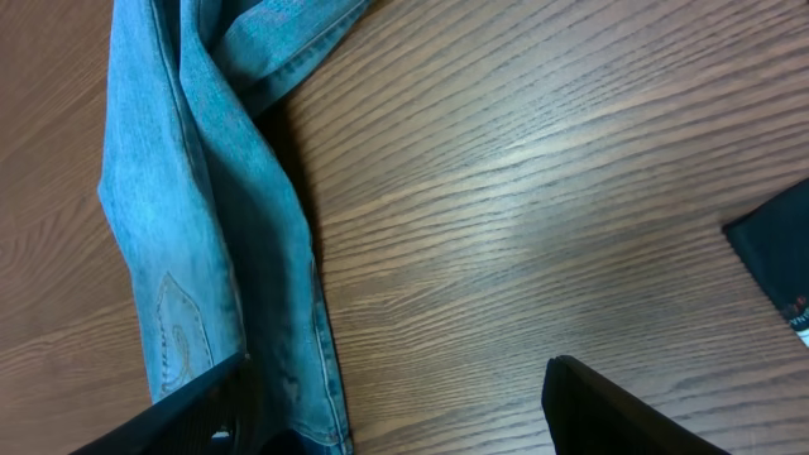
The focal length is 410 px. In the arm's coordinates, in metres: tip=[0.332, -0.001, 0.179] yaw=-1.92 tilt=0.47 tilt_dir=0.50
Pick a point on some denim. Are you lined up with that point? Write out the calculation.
Denim: at (211, 56)
Spot straight below the gripper: (505, 246)
Offset right in the picture ≈ -0.187 m
Offset up in the picture ≈ 0.123 m
Picture right, in the arm's axes = (cos(yaw), sin(yaw)) = (cos(-1.92), sin(-1.92)) = (-0.342, -0.940)
Picture up, in the arm's axes = (-sin(yaw), cos(yaw)) = (0.940, -0.342)
Move = offset right * picture right + offset up * picture up = -0.187 * (-0.342, -0.940) + 0.123 * (0.940, -0.342) = (0.180, 0.134) m
New position = tip + move = (0.332, -0.001) + (0.180, 0.134) = (0.512, 0.133) m
Distance to move = sqrt(0.180^2 + 0.134^2) = 0.224 m
Lined up (within 0.02 m)? 0.224 >= 0.02, so no
